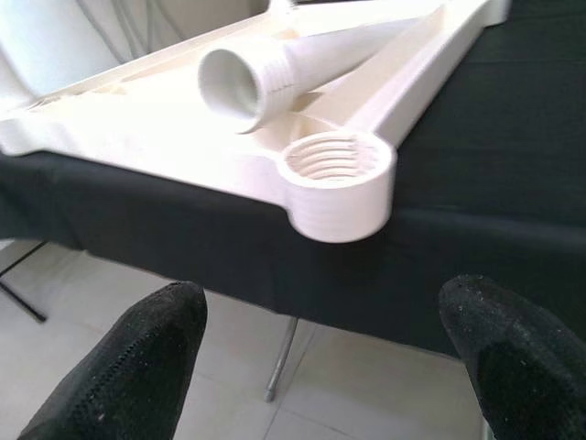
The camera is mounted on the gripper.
Please tell me the depth of the spot at 188,311 as seen from the camera. (in inches)
Answer:
3.4 in
Please tell me the depth of the spot at 100,361 as seen from the camera. (in inches)
Answer:
2.5 in
Please tell me the depth of the spot at 479,343 as seen from the camera. (in inches)
Answer:
3.1 in
Please tell me the depth of the spot at 565,424 as seen from the camera. (in inches)
Answer:
2.4 in
Please tell me the depth of the spot at 515,300 as seen from the camera. (in inches)
Answer:
3.1 in
